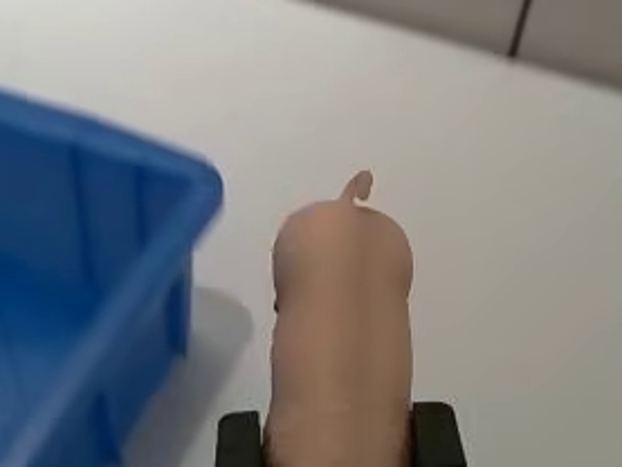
Query: i need the depth for the pale pink stubby-limbed soft doll at pixel <337, 328>
No need to be exact.
Result: about 17 cm
Query: i need the depth for the surface at <149, 55>
No need to be exact.
Result: about 44 cm
Query: i need the depth for the surface at <131, 37>
No need to be exact.
Result: about 45 cm
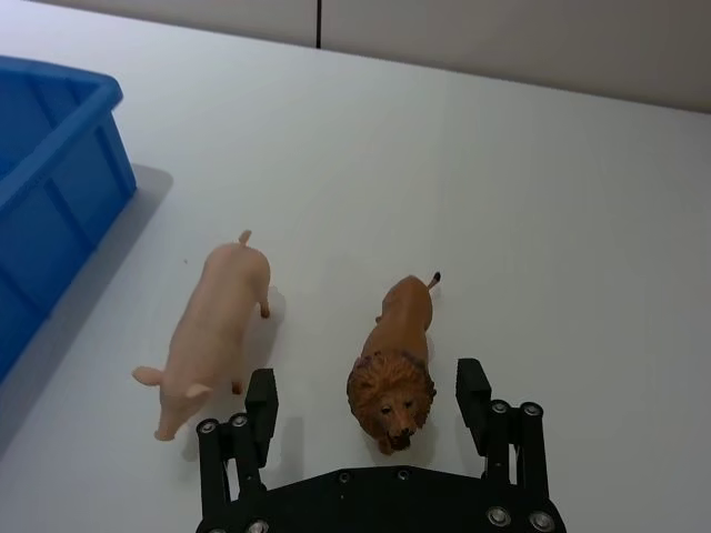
Query: i need the depth for the pale pink pig doll at pixel <211, 328>
No need to be exact.
Result: about 18 cm
Query: i need the depth for the surface at <106, 179>
No need to be exact.
Result: about 25 cm
Query: i need the depth for the surface at <494, 163>
No need to be exact.
Result: about 34 cm
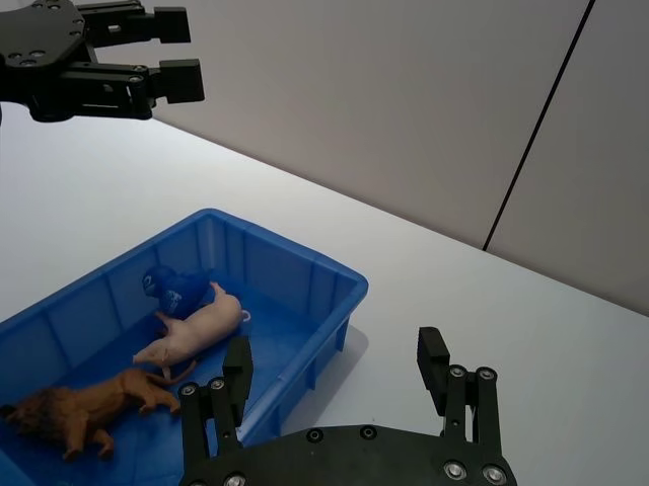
Query: i need the depth for the pink doll at pixel <193, 333>
No need to be exact.
Result: about 32 cm
Query: i need the depth for the surface at <505, 146>
No need to be exact.
Result: about 44 cm
Query: i need the depth for the surface at <264, 313>
No need to be exact.
Result: about 38 cm
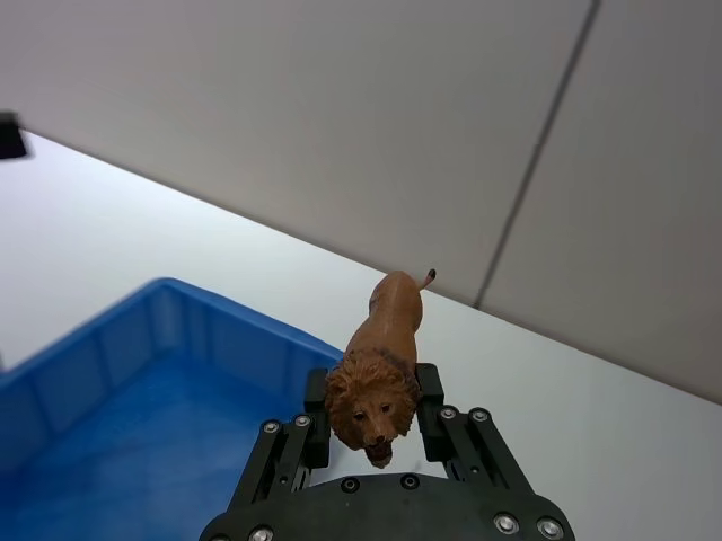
Query: i need the depth for the lion at pixel <380, 358>
No need to be exact.
Result: about 16 cm
Query: i need the depth for the surface at <261, 176>
No need to be exact.
Result: about 58 cm
Query: i need the depth for the surface at <157, 202>
No need to be exact.
Result: about 59 cm
